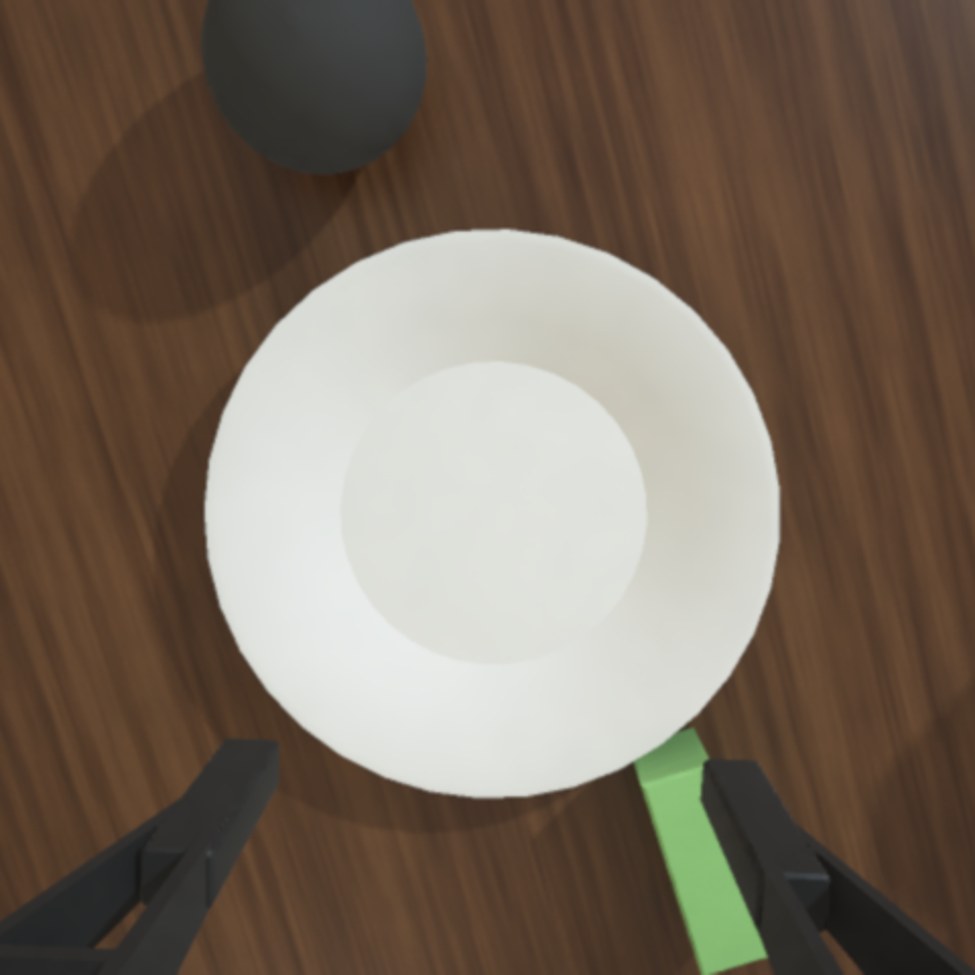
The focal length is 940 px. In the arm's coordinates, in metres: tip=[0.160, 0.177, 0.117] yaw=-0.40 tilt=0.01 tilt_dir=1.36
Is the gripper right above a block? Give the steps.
Block: at (695, 856)
Going straight down, the gripper lands at: (499, 594)
Gap right in the image ≈ 0.060 m
Gap up in the image ≈ -0.068 m
Image right, in the arm's axes = (cos(yaw), sin(yaw)) = (cos(-0.40), sin(-0.40)) = (0.921, -0.389)
Image up, in the arm's axes = (-sin(yaw), cos(yaw)) = (0.389, 0.921)
Move = gap right · image right + gap up · image up = 0.060 · (0.921, -0.389) + (-0.068) · (0.389, 0.921) = (0.029, -0.086) m
New position = tip + move = (0.160, 0.177) + (0.029, -0.086) = (0.189, 0.091) m
Distance to move = √(0.029² + (-0.086)²) = 0.091 m
Lined up (within 0.02 m)? 0.091 ≥ 0.02, so no
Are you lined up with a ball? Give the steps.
Ball: at (315, 78)
Going straight down, the gripper lands at: (499, 594)
Gap right in the image ≈ -0.048 m
Gap up in the image ≈ 0.133 m
Image right, in the arm's axes = (cos(yaw), sin(yaw)) = (cos(-0.40), sin(-0.40)) = (0.921, -0.389)
Image up, in the arm's axes = (-sin(yaw), cos(yaw)) = (0.389, 0.921)
Move = gap right · image right + gap up · image up = -0.048 · (0.921, -0.389) + 0.133 · (0.389, 0.921) = (0.008, 0.141) m
New position = tip + move = (0.160, 0.177) + (0.008, 0.141) = (0.168, 0.318) m
Distance to move = √(0.008² + 0.141²) = 0.141 m
Lined up (within 0.02 m)? 0.141 ≥ 0.02, so no
